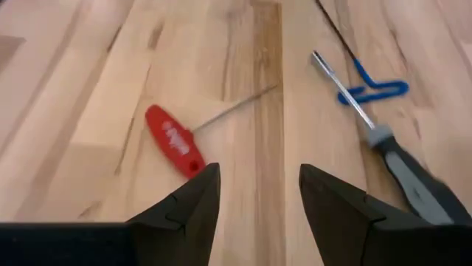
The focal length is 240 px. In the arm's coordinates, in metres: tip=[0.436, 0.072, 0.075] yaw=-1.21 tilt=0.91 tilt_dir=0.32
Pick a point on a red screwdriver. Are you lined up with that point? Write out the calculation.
Red screwdriver: at (175, 140)
Spot straight below the gripper: (247, 214)
Gap right in the picture ≈ -0.057 m
Gap up in the picture ≈ 0.049 m
Picture right, in the arm's axes = (cos(yaw), sin(yaw)) = (cos(-1.21), sin(-1.21)) = (0.353, -0.936)
Picture up, in the arm's axes = (-sin(yaw), cos(yaw)) = (0.936, 0.353)
Move = gap right × picture right + gap up × picture up = -0.057 × (0.353, -0.936) + 0.049 × (0.936, 0.353) = (0.026, 0.071) m
New position = tip + move = (0.436, 0.072) + (0.026, 0.071) = (0.462, 0.143) m
Length of the move = √(0.026² + 0.071²) = 0.076 m
Lined up (within 0.02 m)? 0.076 ≥ 0.02, so no
